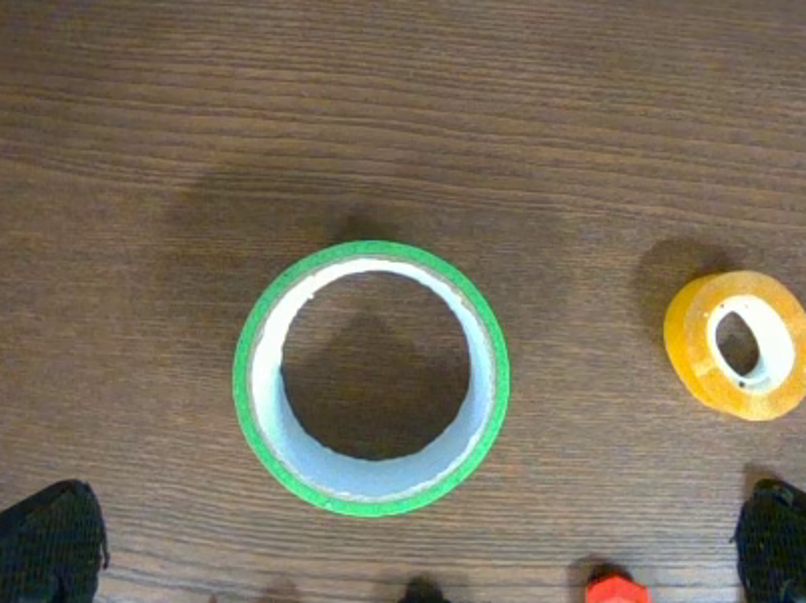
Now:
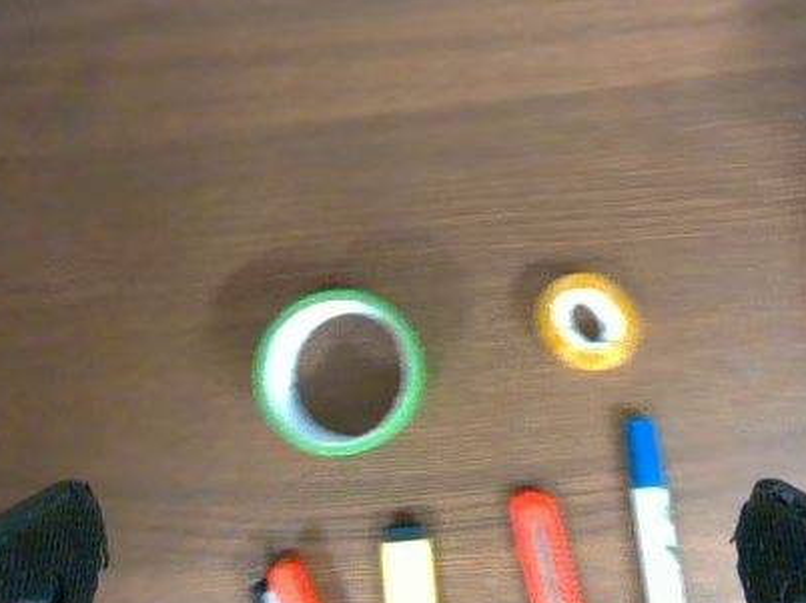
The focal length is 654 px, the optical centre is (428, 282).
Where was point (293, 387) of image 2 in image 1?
[281, 371]
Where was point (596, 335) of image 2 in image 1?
[749, 366]
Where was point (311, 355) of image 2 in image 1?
[316, 326]
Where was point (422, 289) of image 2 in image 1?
[499, 251]
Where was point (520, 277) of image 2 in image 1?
[647, 258]
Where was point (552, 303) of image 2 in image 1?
[694, 309]
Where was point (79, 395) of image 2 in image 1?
out of view
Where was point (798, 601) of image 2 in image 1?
on the gripper
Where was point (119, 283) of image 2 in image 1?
[13, 160]
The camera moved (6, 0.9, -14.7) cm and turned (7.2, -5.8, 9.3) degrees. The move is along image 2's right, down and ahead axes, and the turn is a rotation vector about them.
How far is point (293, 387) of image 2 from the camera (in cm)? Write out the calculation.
Match in image 1: (281, 371)
Lens distortion: small
Without the rotation = (281, 371) rotated by (-7.2, 5.8, -9.3) degrees = (369, 472)
Disparity in y = 472 - 387 = 85 px
Pixels from centre = 472 - 282 = 190 px
Depth = (focal length * move down - pixels from centre * move ahead) / disparity = (654 * 0.9 - 190 * (-14.7)) / 85 = (588.6 - (-2793)) / 85 = 3381.6 / 85 = 39.8 cm
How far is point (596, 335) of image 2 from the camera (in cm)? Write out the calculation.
Match in image 1: (749, 366)
Lens distortion: small
Without the rotation = (749, 366) rotated by (-7.2, 5.8, -9.3) degrees = (861, 395)
Disparity in x = 861 - 596 = 265 px
Pixels from centre = 861 - 428 = 433 px
Depth = (focal length * move right - pixels from centre * move ahead) / disparity = (654 * 6 - 433 * (-14.7)) / 265 = (3924 - (-6365.1)) / 265 = 10289.1 / 265 = 38.8 cm
